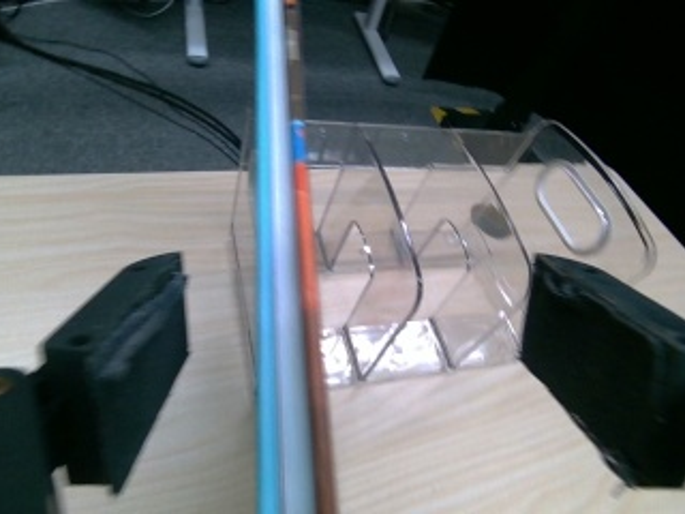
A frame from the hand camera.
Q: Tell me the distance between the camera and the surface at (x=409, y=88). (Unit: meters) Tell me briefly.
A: About 1.886 m.
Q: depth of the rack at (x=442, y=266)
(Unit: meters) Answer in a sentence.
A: I'd estimate 0.431 m.
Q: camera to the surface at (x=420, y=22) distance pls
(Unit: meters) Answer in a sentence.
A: The surface at (x=420, y=22) sits about 2.312 m away.
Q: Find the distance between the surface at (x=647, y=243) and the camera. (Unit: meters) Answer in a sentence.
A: It's 0.308 m away.
